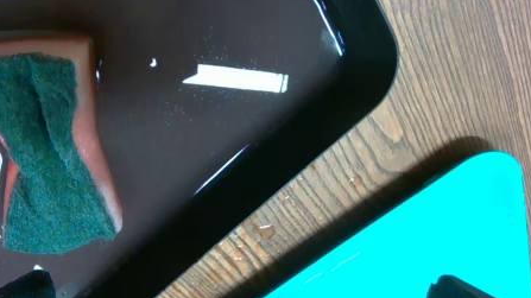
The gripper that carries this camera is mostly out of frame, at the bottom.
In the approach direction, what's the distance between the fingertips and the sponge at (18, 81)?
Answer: 6.8 cm
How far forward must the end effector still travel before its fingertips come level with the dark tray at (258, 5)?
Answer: 13.0 cm
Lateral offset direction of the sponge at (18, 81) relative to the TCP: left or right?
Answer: Left
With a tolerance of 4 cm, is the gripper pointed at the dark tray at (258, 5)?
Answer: Nope
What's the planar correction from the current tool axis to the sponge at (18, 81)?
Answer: Left 8.2 cm, then up 3.5 cm
